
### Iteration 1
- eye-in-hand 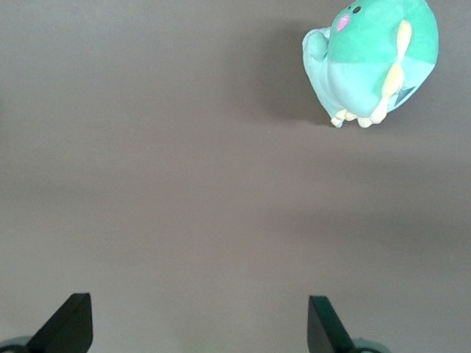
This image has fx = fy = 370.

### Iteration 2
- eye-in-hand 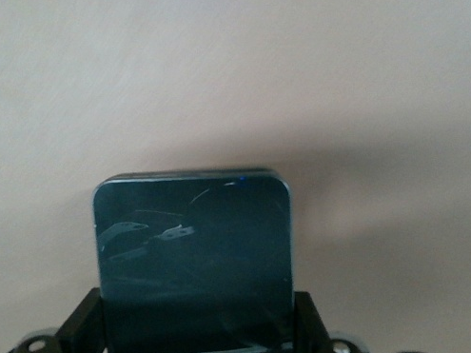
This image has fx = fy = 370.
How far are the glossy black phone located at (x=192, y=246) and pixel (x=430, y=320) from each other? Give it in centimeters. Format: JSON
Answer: {"value_cm": 13.5}
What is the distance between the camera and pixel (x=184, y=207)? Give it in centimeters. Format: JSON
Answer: {"value_cm": 13.6}
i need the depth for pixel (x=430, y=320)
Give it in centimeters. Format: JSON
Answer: {"value_cm": 18.9}
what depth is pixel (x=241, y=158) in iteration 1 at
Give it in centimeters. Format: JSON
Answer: {"value_cm": 55.3}
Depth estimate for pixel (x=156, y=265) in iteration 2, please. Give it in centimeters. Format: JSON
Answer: {"value_cm": 13.8}
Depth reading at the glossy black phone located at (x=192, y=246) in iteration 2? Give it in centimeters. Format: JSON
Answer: {"value_cm": 13.7}
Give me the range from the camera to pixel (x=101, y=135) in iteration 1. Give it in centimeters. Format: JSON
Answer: {"value_cm": 54.9}
